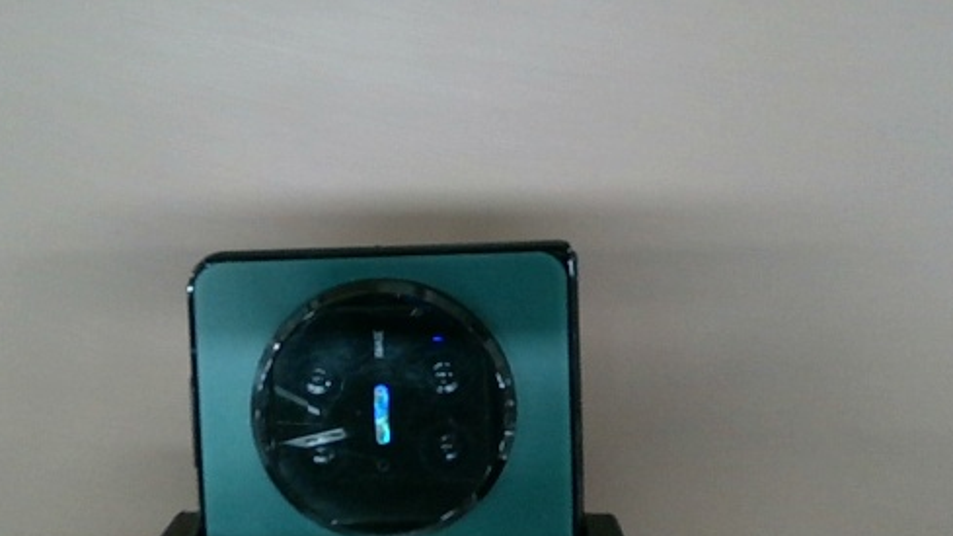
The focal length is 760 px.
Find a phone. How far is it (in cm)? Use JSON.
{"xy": [386, 392], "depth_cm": 12.8}
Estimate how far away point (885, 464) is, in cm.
22.4
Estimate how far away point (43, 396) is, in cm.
21.7
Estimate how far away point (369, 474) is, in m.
0.129
